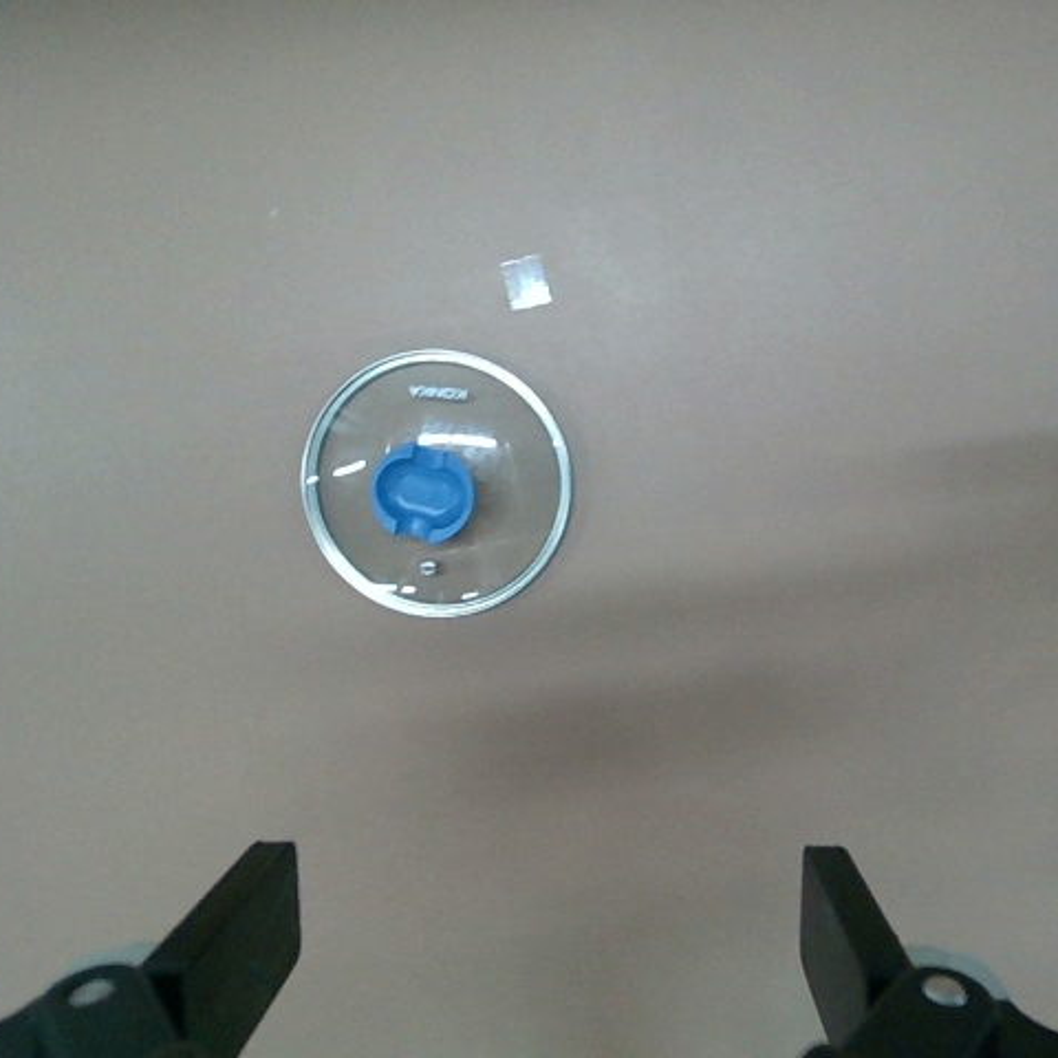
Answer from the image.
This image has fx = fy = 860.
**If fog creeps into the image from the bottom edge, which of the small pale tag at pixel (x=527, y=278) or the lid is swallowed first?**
The lid

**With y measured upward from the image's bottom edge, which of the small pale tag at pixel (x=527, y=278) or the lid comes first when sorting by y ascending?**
The lid

